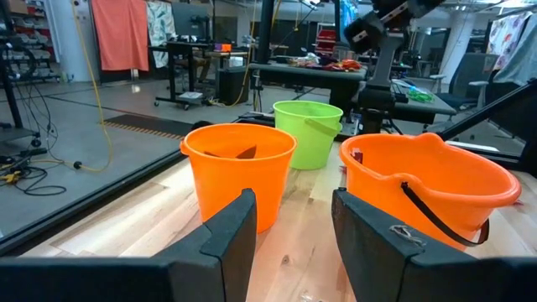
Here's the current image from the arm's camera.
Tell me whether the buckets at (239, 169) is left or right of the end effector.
Easy: left.

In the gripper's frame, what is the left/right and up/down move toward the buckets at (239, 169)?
Shift 0.045 m to the left and 0.063 m down.

